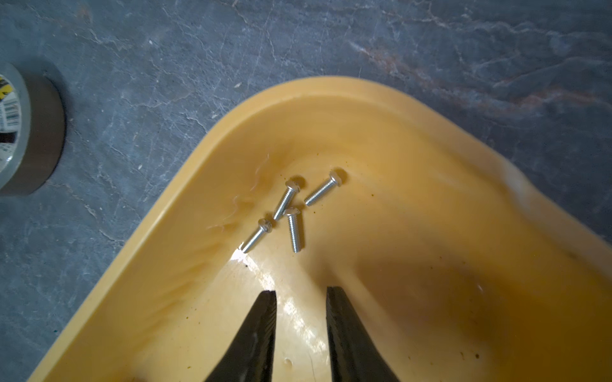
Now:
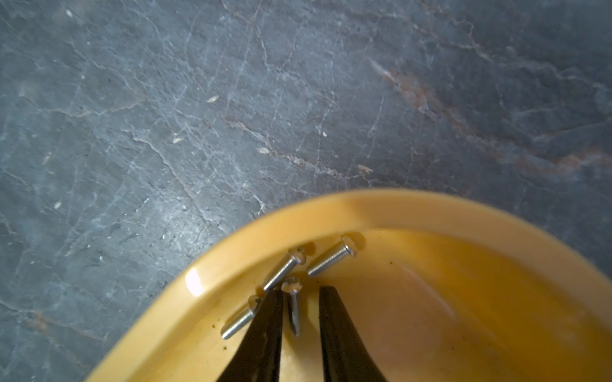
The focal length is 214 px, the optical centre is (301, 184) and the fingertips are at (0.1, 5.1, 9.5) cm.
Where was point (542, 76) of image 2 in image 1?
[497, 33]
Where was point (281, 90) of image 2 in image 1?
[284, 73]
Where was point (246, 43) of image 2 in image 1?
[260, 43]
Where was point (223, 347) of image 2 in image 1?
[244, 265]
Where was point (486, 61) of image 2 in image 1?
[445, 28]
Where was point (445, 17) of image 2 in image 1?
[407, 1]
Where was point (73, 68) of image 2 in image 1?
[152, 76]
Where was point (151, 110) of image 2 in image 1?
[198, 97]
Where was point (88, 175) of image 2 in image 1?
[158, 145]
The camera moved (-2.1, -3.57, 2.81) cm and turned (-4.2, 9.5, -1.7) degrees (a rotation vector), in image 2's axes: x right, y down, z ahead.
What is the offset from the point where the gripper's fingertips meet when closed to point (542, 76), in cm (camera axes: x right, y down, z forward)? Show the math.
In image 1: (497, 33)
Lens distortion: small
With the camera's turn undone = (497, 33) rotated by (4.2, -9.5, 1.7) degrees = (452, 35)
Shift in x = 452 − 542 = -90 px
Pixels from centre = 452 − 301 = 151 px
Depth = (focal length × move right − pixels from centre × move ahead) ÷ shift = (214 × (-2.1) − 151 × 2.81) ÷ (-90) = (-449.4 − 424.31) ÷ (-90) = -873.71 ÷ (-90) = 9.7 cm
Right of the camera ≈ 11.0 cm
Down from the camera ≈ -4.6 cm
Offset = (right, down, depth) − fingertips = (11.0, -4.6, 9.7) − (0.1, 5.1, 9.5) = (10.9, -9.7, 0.2) cm
If I closed now, would that point be between the fingertips? no
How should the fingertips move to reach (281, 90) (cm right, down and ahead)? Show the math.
In image 1: (284, 73)
Lens distortion: small, but non-square pixels can throw off triangulation
Estimated depth ≈ 9.9 cm
Right of the camera ≈ -0.9 cm
Down from the camera ≈ -4.0 cm
Offset = (right, down, depth) − fingertips = (-0.9, -4.0, 9.9) − (0.1, 5.1, 9.5) = (-1.0, -9.1, 0.4) cm
If I closed now, would that point be between the fingertips? no
